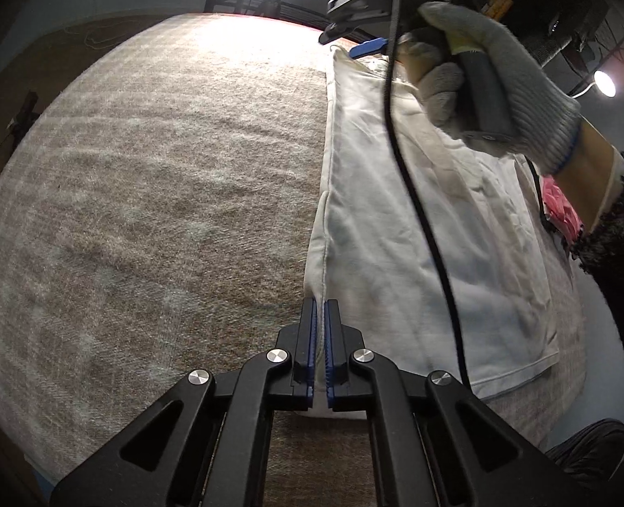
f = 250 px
For point (408, 59) versus point (341, 331), the deeper object is point (408, 59).
The distance of point (341, 331) from point (184, 170) is about 13.6 cm.
Point (498, 406) lies at roughly 14.5 cm from the camera.
From the viewpoint of this photo, point (319, 224) is 14.9 cm away.
Comparing point (297, 151) with point (142, 169), the nearer to the camera is point (142, 169).
